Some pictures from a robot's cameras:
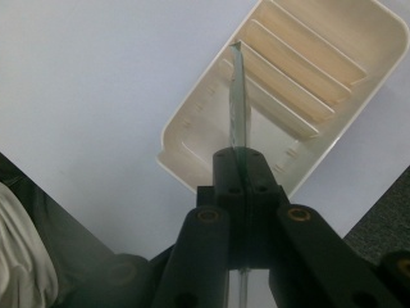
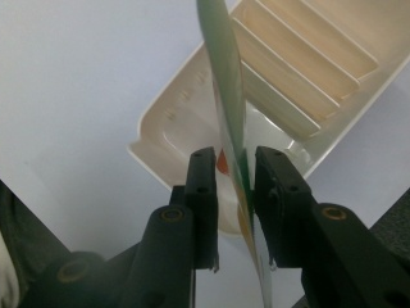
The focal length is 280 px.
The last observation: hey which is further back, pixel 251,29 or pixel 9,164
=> It would be pixel 9,164.
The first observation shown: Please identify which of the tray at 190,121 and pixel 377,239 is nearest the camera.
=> I'd say the tray at 190,121.
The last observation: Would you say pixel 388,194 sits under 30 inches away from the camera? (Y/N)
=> Y
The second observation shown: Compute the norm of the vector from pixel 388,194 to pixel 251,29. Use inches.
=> Somewhere around 9.0 inches.
